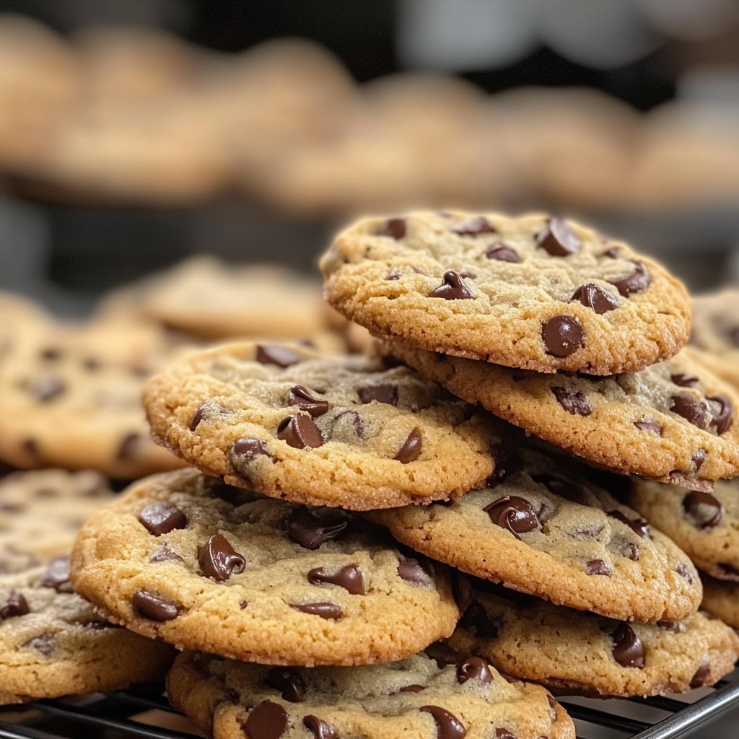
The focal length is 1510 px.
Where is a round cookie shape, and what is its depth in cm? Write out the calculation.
Location: (258, 576)
Endpoints: (79, 540), (457, 614)
Span in the image = √((457 - 79)² + (614 - 540)²) = 385 px
Real span ≈ 7.4 cm
Distance = focal length · real span / span in the image = 1510 · 7.4 / 385 = 29.0 cm
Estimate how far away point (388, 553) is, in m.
0.299
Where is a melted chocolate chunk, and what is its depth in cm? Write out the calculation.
Location: (311, 528)
Endpoints: (285, 525), (341, 532)
Span in the image = √((341 - 285)² + (532 - 525)²) = 56 px
Real span ≈ 1.1 cm
Distance = focal length · real span / span in the image = 1510 · 1.1 / 56 = 29.7 cm
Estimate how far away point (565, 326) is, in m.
0.293
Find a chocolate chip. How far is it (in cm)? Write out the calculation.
Location: (339, 579)
Endpoints: (308, 574), (364, 582)
Span in the image = √((364 - 308)² + (582 - 574)²) = 57 px
Real span ≈ 1.1 cm
Distance = focal length · real span / span in the image = 1510 · 1.1 / 57 = 29.1 cm
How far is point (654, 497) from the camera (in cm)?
32.9
